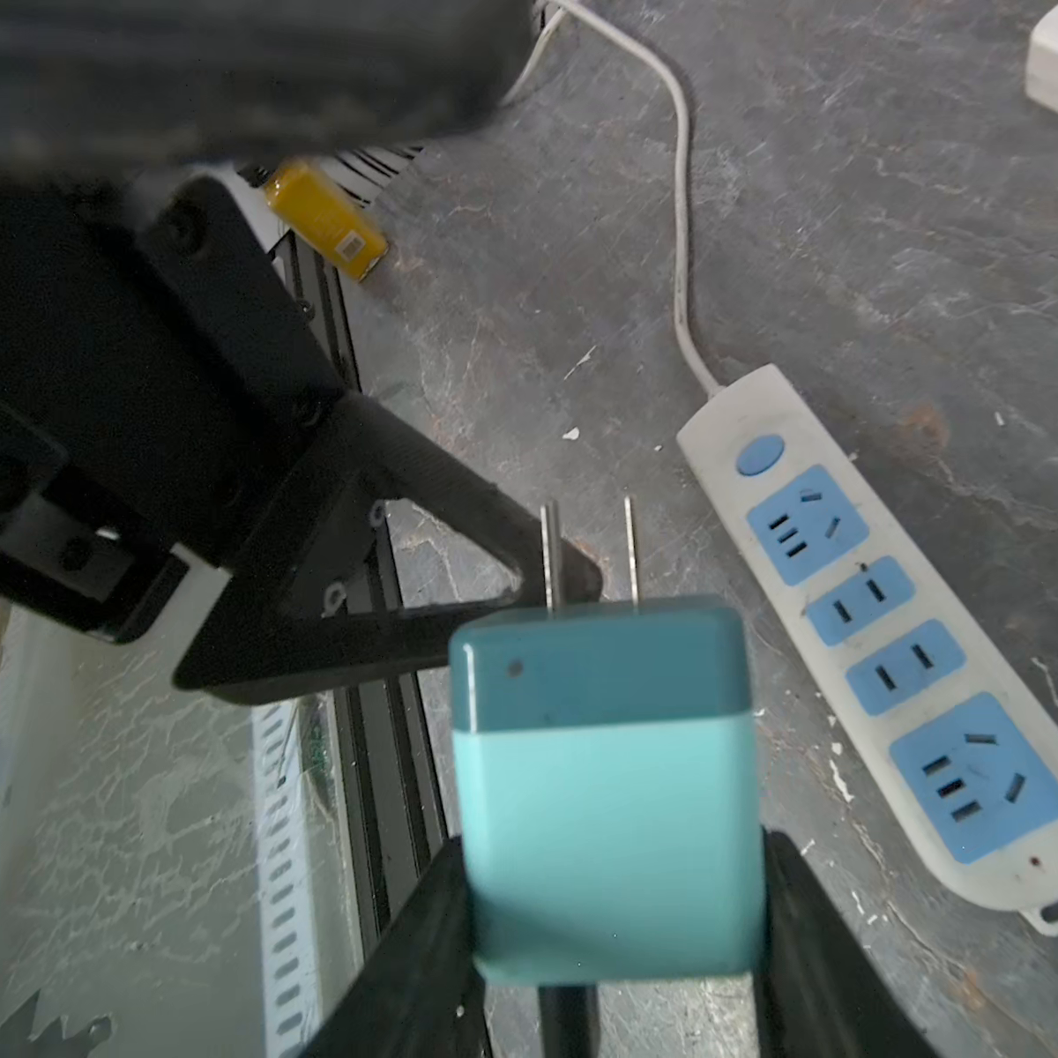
Q: Explaining to a person looking back at the camera: is the long white power strip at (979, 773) on their left or right relative to the blue USB block at (604, 718)? Answer in JSON.
A: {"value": "left"}
Q: After a horizontal flip of the picture, would the long white power strip sit further to the left or right than the blue USB block at (604, 718)? Answer in JSON.
A: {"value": "left"}
Q: Someone ordered these by distance from the lens, farthest first: the blue USB block at (604, 718), then the long white power strip. Is that correct or wrong? Answer in JSON.
A: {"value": "wrong"}
Q: Is the claim 'the blue USB block at (604, 718) is nearer the camera than the long white power strip' true? Answer in JSON.
A: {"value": "yes"}
